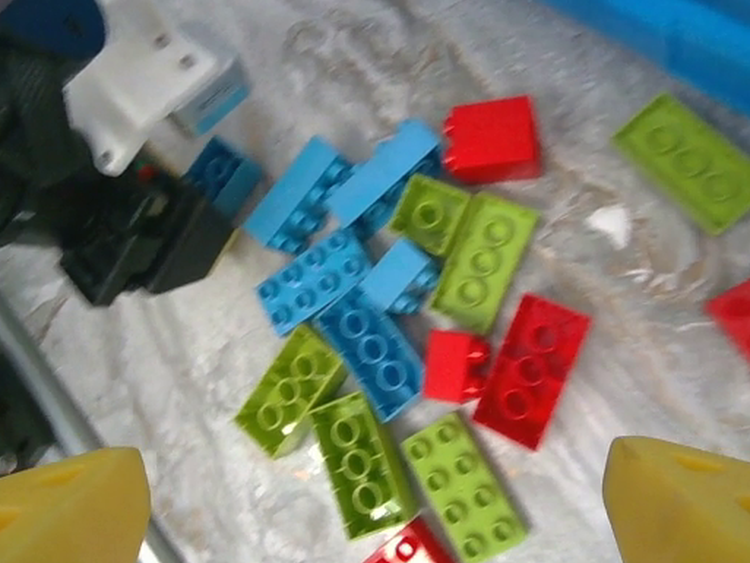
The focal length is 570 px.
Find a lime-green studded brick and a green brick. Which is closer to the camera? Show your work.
Lime-green studded brick: at (712, 179), depth: about 25.2 cm
Green brick: at (361, 456), depth: about 28.1 cm
Depths: 25.2 < 28.1
Answer: lime-green studded brick
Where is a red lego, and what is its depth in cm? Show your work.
Location: (547, 332)
Edges: (503, 435), (559, 304)
Size in the image = sqrt((559 - 503)^2 + (435 - 304)^2) = 142 px
Real size: about 6.3 cm
Depth = focal length * real size / size in the image = 570 * 6.3 / 142 = 25.3 cm
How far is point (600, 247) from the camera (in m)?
0.272
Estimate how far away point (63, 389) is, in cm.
37.9
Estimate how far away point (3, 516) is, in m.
0.070
